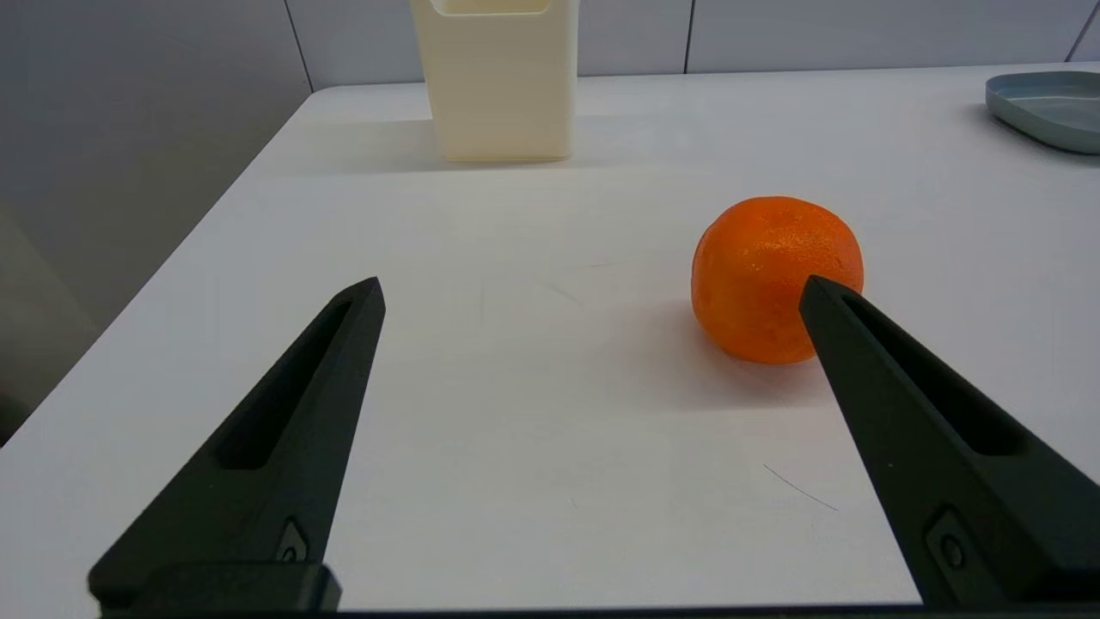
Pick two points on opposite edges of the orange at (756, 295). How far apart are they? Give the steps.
True size: about 7.6 cm
Opposite edges: (718, 347), (823, 208)
Size in the image = sqrt((823 - 718)^2 + (347 - 208)^2) = 174 px
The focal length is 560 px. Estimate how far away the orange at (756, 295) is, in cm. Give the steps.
Depth = focal length * true size / size in the image = 560 * 7.6 / 174 = 24.5 cm
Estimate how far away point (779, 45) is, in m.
0.574
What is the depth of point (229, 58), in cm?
55.5
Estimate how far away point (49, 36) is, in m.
0.529
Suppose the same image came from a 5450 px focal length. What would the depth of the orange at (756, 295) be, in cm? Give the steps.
Depth = focal length * true size / size in the image = 5450 * 7.6 / 174 = 238.0 cm
